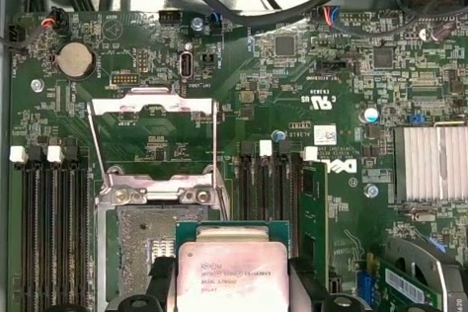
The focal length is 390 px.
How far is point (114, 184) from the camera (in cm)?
22.4
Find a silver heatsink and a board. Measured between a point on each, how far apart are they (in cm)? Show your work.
Silver heatsink: at (438, 159), depth ~ 21.6 cm
Board: at (297, 83), depth ~ 23.0 cm
Gap across the image ~ 8.7 cm
Depth gap = 23.0 - 21.6 = 1.4 cm
Straight-line distance = sqrt(gap across the image**2 + depth gap**2) = sqrt(8.7**2 + 1.4**2) = 8.8 cm
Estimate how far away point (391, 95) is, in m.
0.23
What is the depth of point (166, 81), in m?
0.23
